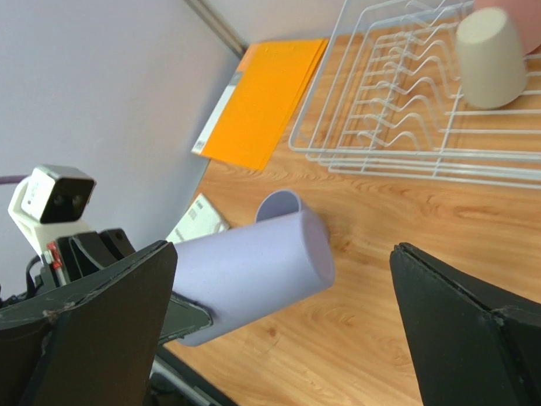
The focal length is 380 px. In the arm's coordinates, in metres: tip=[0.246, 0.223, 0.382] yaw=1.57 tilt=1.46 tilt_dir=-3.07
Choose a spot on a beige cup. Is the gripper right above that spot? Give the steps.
Beige cup: pixel (489, 44)
Going straight down, the gripper lands at: (470, 371)
Gap right in the picture ≈ 0.125 m
Gap up in the picture ≈ 0.316 m
Picture right, in the arm's axes = (cos(yaw), sin(yaw)) = (cos(1.57), sin(1.57)) = (0.001, 1.000)
Picture up, in the arm's axes = (-sin(yaw), cos(yaw)) = (-1.000, 0.001)
Move = gap right × picture right + gap up × picture up = 0.125 × (0.001, 1.000) + 0.316 × (-1.000, 0.001) = (-0.316, 0.125) m
New position = tip + move = (0.246, 0.223) + (-0.316, 0.125) = (-0.070, 0.348) m
Length of the move = √((-0.316)² + 0.125²) = 0.340 m
Lined up (within 0.02 m)? 0.340 ≥ 0.02, so no
